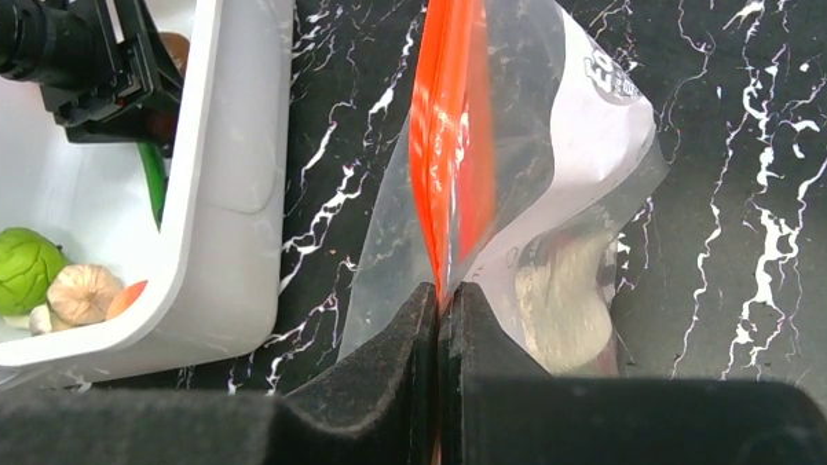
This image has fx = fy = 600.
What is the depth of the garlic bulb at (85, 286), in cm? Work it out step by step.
Physical span ≈ 4.8 cm
Endpoints: (65, 321), (98, 265)
Span in pixels = sqrt((98 - 65)^2 + (321 - 265)^2) = 65 px
Depth = focal length * physical span / span in pixels = 600 * 4.8 / 65 = 44.3 cm
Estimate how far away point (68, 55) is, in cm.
41.3
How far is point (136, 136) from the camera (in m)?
0.508
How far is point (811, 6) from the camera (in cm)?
43.0
